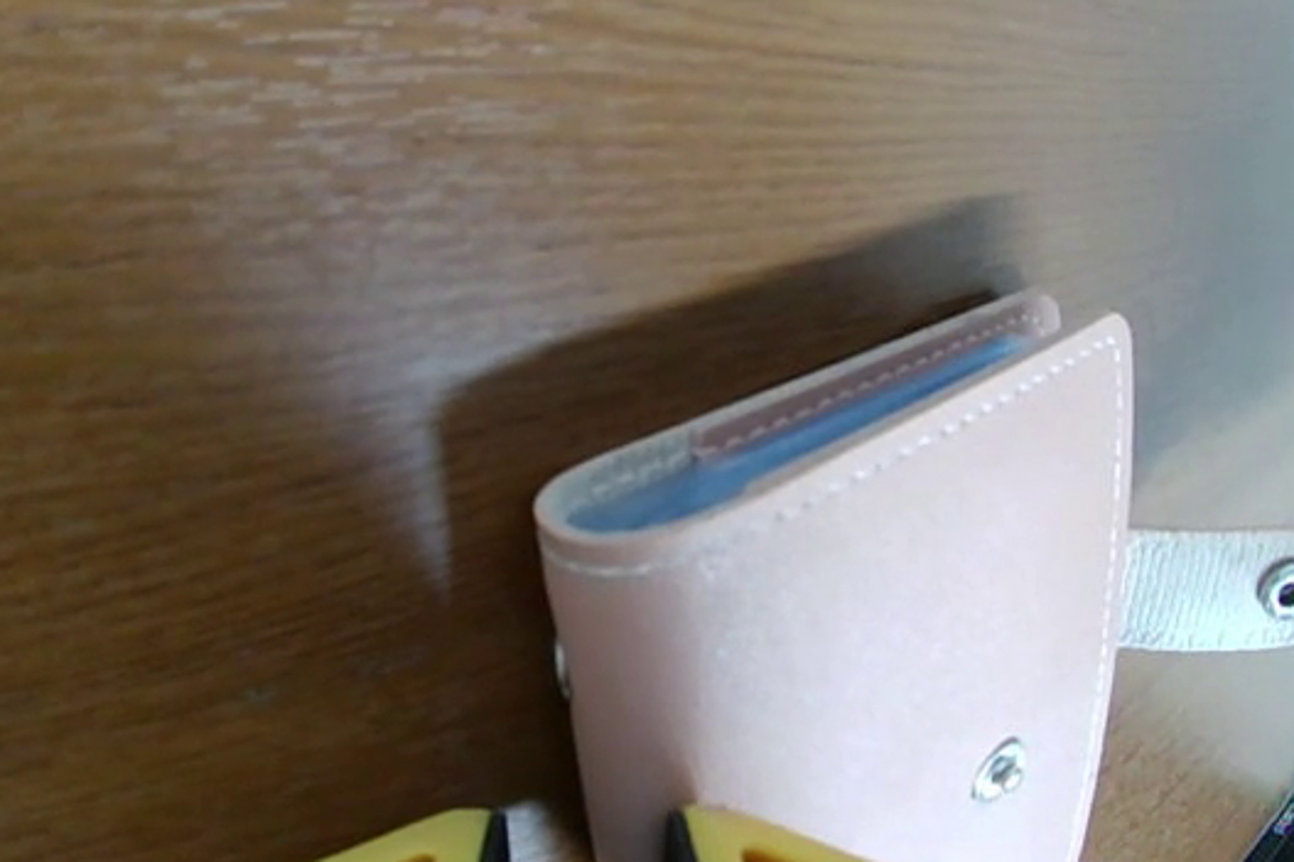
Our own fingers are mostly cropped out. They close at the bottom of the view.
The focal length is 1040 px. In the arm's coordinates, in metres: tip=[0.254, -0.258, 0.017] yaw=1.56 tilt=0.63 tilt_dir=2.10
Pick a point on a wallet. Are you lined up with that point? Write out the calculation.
Wallet: pixel (848, 597)
Where the gripper would land, going straight down: (616, 823)
Gap right in the picture ~ 0.018 m
Gap up in the picture ~ 0.024 m
Picture right, in the arm's axes = (cos(yaw), sin(yaw)) = (cos(1.56), sin(1.56)) = (0.011, 1.000)
Picture up, in the arm's axes = (-sin(yaw), cos(yaw)) = (-1.000, 0.011)
Move = gap right * picture right + gap up * picture up = 0.018 * (0.011, 1.000) + 0.024 * (-1.000, 0.011) = (-0.024, 0.018) m
Target = tip + move = (0.254, -0.258) + (-0.024, 0.018) = (0.230, -0.240) m
Length of the move = sqrt((-0.024)**2 + 0.018**2) = 0.030 m
Lined up (within 0.02 m)? 0.030 >= 0.02, so no
